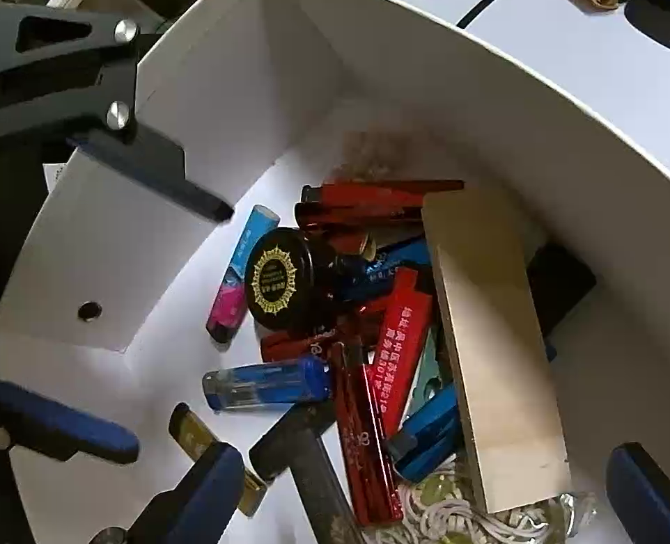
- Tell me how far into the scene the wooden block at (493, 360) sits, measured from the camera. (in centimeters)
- 13.9 centimeters.
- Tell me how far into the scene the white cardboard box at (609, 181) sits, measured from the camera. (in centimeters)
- 8.3 centimeters.
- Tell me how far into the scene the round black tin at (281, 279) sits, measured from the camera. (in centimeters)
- 19.6 centimeters.
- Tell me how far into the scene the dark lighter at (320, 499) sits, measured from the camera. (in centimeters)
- 16.4 centimeters.
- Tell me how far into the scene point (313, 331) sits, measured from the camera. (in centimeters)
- 20.5 centimeters.
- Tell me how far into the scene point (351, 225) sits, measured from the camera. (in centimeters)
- 20.5 centimeters.
